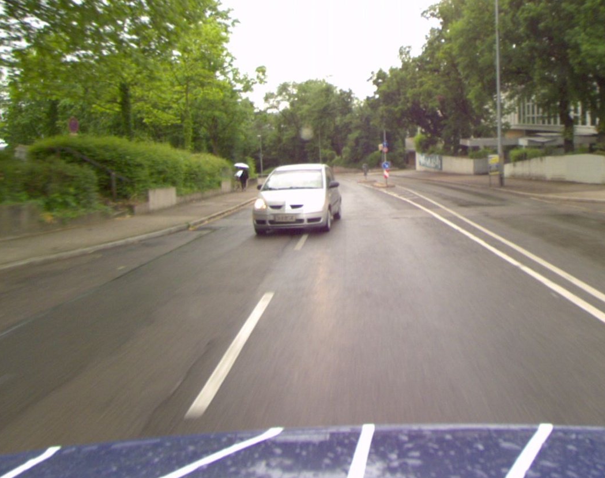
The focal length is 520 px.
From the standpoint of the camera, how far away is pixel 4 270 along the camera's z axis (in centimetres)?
926

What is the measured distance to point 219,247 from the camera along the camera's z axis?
11.3 metres

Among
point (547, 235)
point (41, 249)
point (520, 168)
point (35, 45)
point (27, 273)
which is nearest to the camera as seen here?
point (27, 273)

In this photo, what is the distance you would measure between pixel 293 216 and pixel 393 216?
4.79 m

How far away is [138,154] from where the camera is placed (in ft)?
57.6

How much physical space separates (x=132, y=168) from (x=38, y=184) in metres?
3.88

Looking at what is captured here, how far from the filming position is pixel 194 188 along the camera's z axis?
23806 mm

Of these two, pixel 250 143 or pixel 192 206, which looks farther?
pixel 250 143

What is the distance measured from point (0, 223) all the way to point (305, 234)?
601 centimetres

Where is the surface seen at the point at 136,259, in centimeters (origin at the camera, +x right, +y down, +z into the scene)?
(-300, 31, 1046)

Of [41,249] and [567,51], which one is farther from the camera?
[567,51]

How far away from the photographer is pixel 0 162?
43.2 feet

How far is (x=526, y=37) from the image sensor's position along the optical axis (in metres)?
19.4

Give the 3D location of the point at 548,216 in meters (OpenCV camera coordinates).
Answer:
(6.76, -0.60, 13.62)

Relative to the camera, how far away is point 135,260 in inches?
404

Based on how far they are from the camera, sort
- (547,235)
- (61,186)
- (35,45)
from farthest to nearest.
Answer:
(35,45)
(61,186)
(547,235)

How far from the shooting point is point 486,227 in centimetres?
1196

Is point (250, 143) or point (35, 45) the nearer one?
point (35, 45)

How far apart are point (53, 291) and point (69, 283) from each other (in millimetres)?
420

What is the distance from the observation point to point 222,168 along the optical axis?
101 feet

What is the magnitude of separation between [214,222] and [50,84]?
749 cm

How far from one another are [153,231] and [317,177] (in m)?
4.27

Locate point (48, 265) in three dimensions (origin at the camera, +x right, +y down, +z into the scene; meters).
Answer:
(-4.19, 0.37, 9.68)
